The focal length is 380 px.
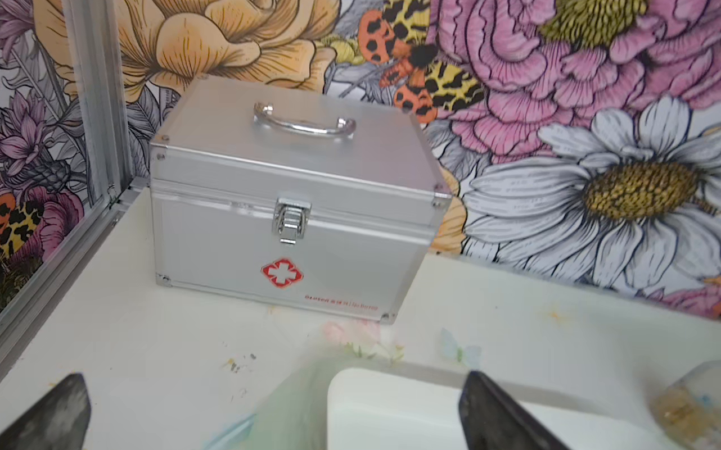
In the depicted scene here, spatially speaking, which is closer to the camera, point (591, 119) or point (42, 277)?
point (42, 277)

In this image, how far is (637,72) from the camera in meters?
0.43

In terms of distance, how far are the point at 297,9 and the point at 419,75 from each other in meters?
0.15

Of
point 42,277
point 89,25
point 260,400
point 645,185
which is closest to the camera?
point 260,400

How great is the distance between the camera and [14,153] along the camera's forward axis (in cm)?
30.9

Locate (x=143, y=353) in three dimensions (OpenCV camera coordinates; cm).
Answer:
(-19.1, 10.6, 31.2)

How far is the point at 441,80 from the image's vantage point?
1.394ft

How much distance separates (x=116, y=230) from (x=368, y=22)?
352 mm

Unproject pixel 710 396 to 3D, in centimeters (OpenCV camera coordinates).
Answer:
(27.8, 12.8, 39.8)

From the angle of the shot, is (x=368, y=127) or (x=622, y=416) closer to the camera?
(x=368, y=127)

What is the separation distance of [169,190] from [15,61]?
0.20 meters

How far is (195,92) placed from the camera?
0.34 m

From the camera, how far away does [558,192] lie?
513 mm

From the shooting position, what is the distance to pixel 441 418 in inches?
14.17

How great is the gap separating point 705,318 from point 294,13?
613mm

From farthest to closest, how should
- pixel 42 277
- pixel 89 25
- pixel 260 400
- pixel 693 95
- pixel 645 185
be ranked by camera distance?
pixel 645 185 → pixel 693 95 → pixel 42 277 → pixel 89 25 → pixel 260 400

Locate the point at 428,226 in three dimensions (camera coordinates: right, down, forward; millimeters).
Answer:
(53, -1, 341)

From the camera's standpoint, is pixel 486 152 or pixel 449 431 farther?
pixel 486 152

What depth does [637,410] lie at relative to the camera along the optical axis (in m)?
0.44

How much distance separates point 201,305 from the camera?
0.36 meters

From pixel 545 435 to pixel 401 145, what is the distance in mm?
297

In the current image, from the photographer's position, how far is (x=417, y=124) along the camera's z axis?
1.339 ft

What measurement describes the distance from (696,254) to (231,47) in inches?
23.98
